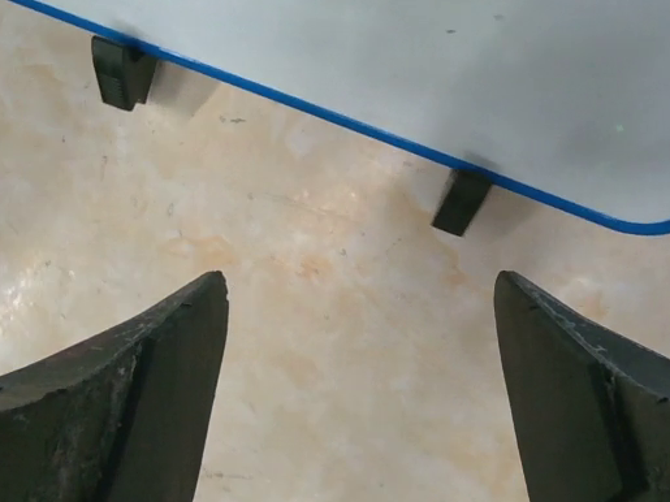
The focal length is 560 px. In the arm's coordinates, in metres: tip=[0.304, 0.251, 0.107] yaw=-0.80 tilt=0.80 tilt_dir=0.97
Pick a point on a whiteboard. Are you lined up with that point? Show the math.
Whiteboard: pixel (589, 40)
Going straight down, the gripper lands at: (407, 236)
Gap right in the picture ≈ 0.056 m
Gap up in the picture ≈ 0.062 m
Picture right, in the arm's axes = (cos(yaw), sin(yaw)) = (cos(-0.80), sin(-0.80)) = (0.697, -0.717)
Picture up, in the arm's axes = (-sin(yaw), cos(yaw)) = (0.717, 0.697)
Move = gap right * picture right + gap up * picture up = 0.056 * (0.697, -0.717) + 0.062 * (0.717, 0.697) = (0.083, 0.003) m
New position = tip + move = (0.304, 0.251) + (0.083, 0.003) = (0.387, 0.254) m
Length of the move = sqrt(0.083^2 + 0.003^2) = 0.083 m
Lined up (within 0.02 m)? 0.083 >= 0.02, so no
